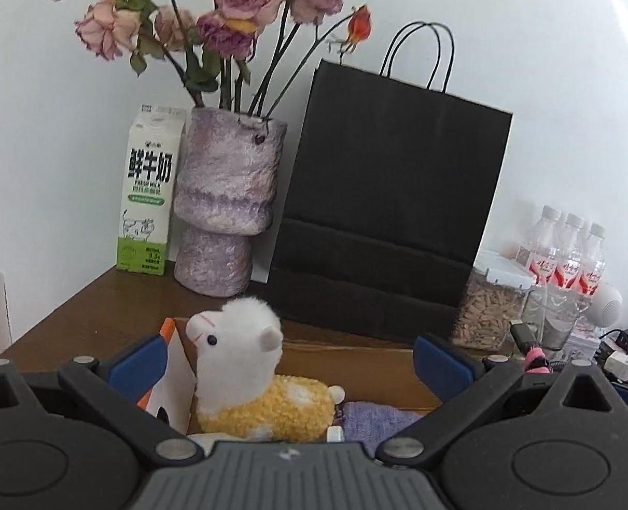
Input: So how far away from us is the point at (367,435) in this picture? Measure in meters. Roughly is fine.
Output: 0.30 m.
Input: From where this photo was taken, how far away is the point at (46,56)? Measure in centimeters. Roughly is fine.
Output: 50 cm.
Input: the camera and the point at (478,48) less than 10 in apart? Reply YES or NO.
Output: NO.
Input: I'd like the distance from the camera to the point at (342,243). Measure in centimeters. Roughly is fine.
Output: 48 cm.
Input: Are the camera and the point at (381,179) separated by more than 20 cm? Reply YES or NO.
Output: YES.
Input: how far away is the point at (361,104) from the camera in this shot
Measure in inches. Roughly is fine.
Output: 17 in.
